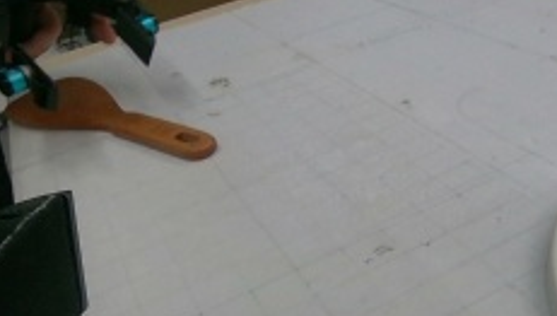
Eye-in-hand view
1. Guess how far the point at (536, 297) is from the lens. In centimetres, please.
20.7 cm.
